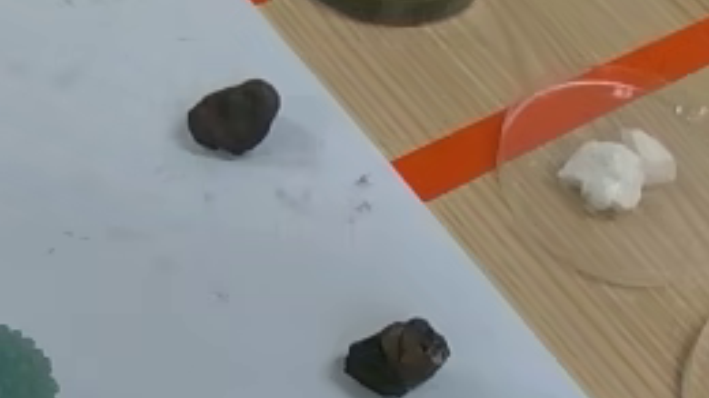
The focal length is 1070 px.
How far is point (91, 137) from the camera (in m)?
0.341
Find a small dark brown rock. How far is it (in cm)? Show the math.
Pixel: (402, 355)
Opposite edges: (356, 380), (444, 336)
Size in the image = √((444 - 356)² + (380 - 336)²) = 98 px
Physical size ≈ 2.9 cm
Depth = focal length × physical size / size in the image = 1070 × 2.9 / 98 = 31.7 cm
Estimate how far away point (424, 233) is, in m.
0.352
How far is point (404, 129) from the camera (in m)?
0.372
